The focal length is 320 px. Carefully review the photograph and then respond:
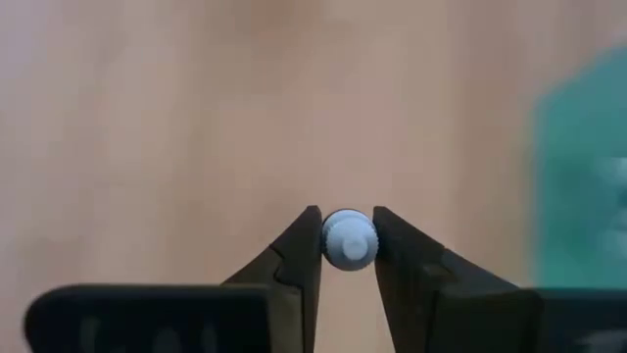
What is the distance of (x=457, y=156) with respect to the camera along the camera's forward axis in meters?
0.23

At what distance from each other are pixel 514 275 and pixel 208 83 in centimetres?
25.0

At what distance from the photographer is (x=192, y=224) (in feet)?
0.65

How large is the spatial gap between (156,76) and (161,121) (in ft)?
0.10

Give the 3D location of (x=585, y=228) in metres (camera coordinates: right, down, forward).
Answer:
(0.203, 0.040, 0.233)

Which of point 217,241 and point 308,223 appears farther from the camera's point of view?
point 217,241

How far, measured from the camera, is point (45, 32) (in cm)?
20.0

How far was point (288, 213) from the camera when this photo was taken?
0.678 ft

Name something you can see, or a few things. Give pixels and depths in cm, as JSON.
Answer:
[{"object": "tiny pale-capped food coloring bottle", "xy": [347, 238], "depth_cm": 8.8}]

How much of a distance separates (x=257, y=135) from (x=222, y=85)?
0.134 feet

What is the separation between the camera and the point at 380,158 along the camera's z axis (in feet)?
0.72

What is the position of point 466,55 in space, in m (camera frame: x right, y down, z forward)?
(0.117, -0.090, 0.238)

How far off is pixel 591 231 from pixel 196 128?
0.962 ft

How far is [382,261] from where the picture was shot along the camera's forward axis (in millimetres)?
92

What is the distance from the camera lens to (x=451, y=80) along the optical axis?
0.23 metres

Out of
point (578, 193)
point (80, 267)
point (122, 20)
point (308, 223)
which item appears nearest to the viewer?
point (308, 223)

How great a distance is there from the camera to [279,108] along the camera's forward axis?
214 mm

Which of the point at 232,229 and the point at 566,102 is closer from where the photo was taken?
the point at 232,229
